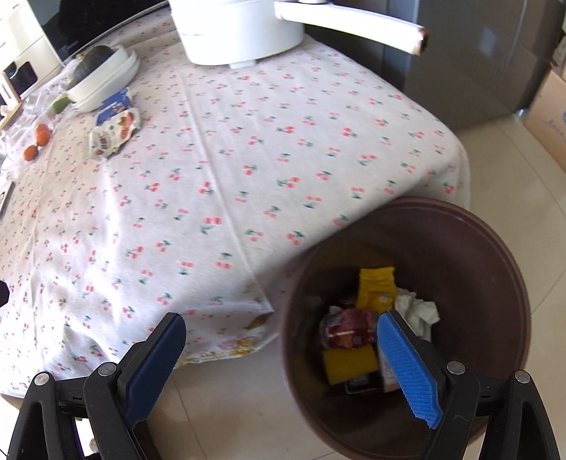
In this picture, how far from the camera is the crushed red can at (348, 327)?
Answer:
about 38.5 cm
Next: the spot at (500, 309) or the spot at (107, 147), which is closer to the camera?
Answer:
the spot at (500, 309)
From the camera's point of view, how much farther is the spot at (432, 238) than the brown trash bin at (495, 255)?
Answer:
about 6.2 cm
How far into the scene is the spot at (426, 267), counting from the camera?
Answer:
about 32.4 cm
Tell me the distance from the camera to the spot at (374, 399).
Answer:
about 35.7 cm
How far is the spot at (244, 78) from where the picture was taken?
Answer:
about 32.9 cm
